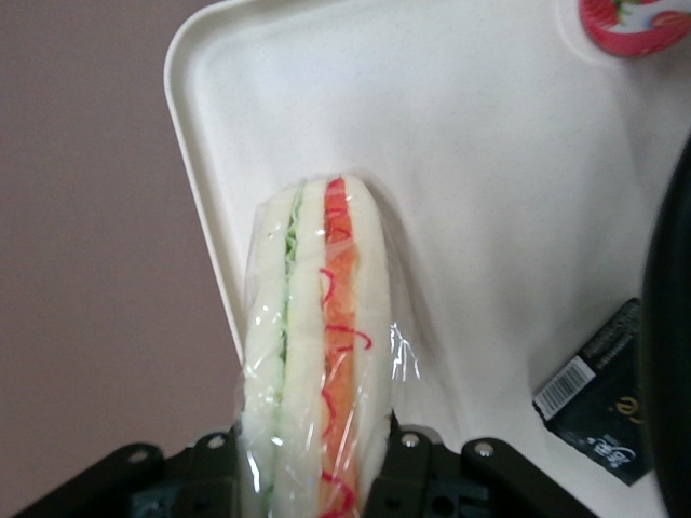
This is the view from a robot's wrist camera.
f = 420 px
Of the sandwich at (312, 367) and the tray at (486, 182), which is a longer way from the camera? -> tray
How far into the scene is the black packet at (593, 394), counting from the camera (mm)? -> 189
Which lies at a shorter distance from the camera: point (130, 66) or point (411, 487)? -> point (411, 487)
